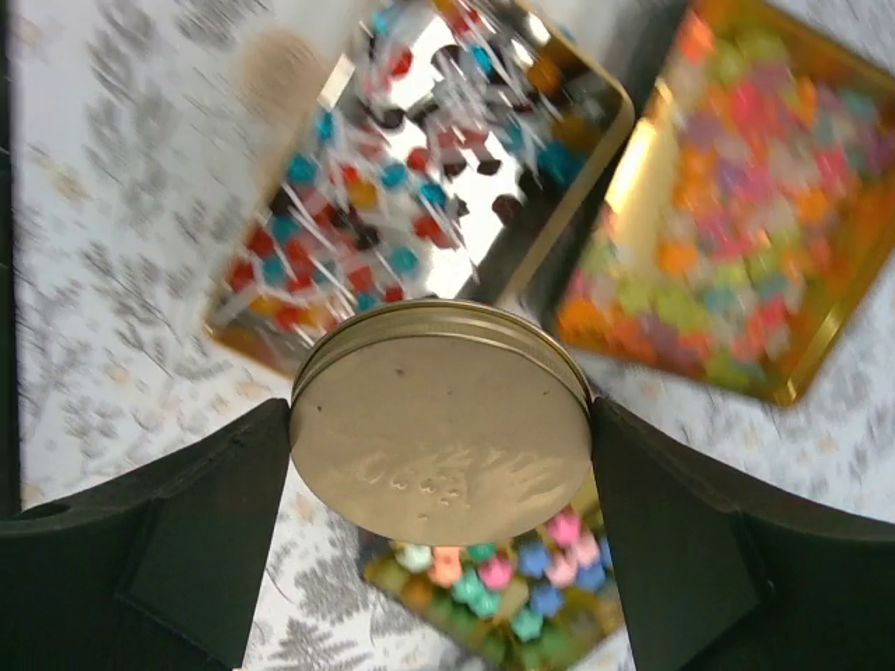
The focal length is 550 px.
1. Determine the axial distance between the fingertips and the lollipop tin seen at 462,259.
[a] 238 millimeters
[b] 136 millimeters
[b]
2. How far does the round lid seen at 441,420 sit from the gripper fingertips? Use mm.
12 millimeters
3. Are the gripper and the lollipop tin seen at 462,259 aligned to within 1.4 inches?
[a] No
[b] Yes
[a]
